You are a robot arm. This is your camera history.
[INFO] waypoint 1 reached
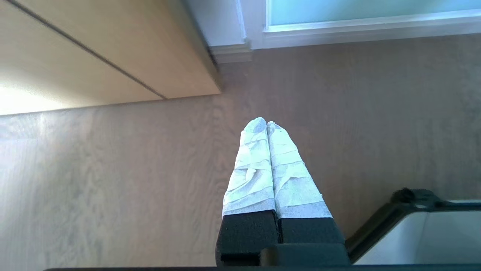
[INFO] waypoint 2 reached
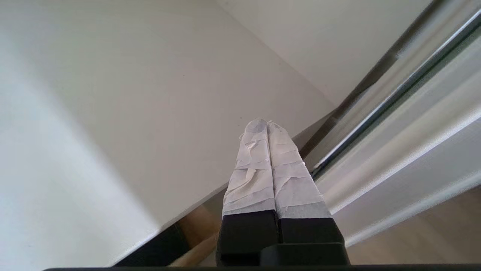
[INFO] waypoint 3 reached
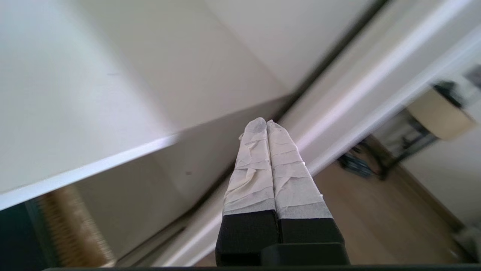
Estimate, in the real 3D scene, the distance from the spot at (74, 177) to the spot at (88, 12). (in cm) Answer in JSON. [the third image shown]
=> {"result_cm": 19.1}
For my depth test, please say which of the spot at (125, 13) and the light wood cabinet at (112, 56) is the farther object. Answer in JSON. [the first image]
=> {"result": "light wood cabinet at (112, 56)"}
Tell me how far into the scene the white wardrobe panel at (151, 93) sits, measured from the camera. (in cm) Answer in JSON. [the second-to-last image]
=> {"result_cm": 39.6}
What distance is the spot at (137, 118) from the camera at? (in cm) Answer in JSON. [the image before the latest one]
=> {"result_cm": 35.9}
